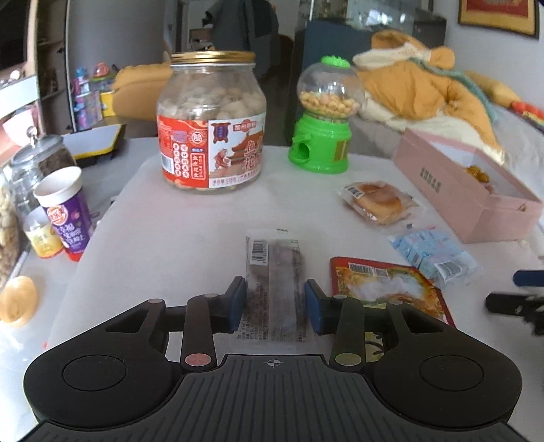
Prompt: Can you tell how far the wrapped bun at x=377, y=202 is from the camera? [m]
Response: Around 0.236 m.

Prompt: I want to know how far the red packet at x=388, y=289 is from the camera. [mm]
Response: Depth: 172 mm.

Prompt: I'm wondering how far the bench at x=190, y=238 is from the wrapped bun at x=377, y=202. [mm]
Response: That's roughly 177 mm.

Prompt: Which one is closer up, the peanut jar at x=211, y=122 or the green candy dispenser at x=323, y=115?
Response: The peanut jar is closer to the camera.

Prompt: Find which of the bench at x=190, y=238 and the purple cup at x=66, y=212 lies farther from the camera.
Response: The purple cup is the farther one.

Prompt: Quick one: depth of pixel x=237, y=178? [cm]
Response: 25.4 cm.

